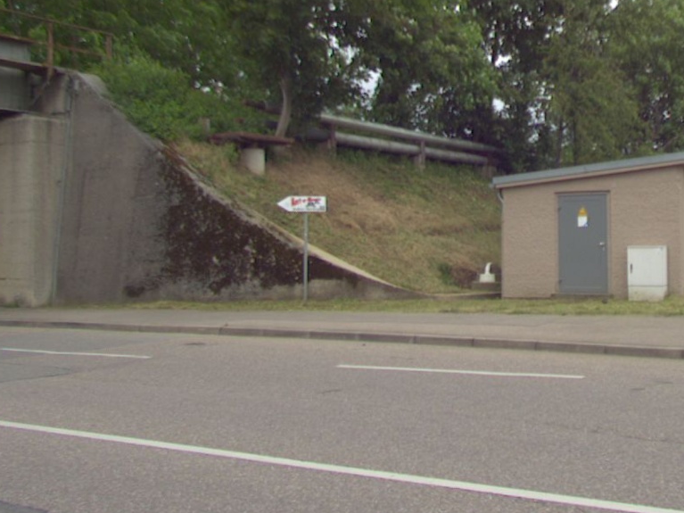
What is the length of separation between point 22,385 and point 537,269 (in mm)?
12130

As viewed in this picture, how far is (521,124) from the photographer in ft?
114

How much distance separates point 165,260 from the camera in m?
20.7

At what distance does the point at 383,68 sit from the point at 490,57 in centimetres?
1412

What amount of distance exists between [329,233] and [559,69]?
16752 millimetres

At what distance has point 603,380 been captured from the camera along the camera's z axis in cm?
896

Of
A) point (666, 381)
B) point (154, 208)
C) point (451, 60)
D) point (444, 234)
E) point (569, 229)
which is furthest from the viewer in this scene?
point (444, 234)

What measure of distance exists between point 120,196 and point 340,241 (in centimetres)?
510

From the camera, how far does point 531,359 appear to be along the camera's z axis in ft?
35.7

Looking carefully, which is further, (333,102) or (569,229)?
(333,102)

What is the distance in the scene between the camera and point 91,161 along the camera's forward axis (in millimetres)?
22250

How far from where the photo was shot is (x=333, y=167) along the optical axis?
27.0m

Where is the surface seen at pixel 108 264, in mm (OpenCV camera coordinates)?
(-5215, 152, 21506)

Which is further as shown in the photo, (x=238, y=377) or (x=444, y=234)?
(x=444, y=234)

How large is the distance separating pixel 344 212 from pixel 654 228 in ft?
28.5

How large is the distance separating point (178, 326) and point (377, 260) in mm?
6051

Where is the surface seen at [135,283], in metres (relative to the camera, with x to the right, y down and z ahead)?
(-4.49, 0.57, 20.99)

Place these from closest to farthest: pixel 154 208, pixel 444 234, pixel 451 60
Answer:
pixel 154 208
pixel 451 60
pixel 444 234

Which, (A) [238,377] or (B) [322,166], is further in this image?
(B) [322,166]

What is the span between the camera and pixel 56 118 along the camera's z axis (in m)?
23.0

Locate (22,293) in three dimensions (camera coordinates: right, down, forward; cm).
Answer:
(-726, 80, 2220)

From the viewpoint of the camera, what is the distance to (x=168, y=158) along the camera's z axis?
2150 cm

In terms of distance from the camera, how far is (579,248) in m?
19.4
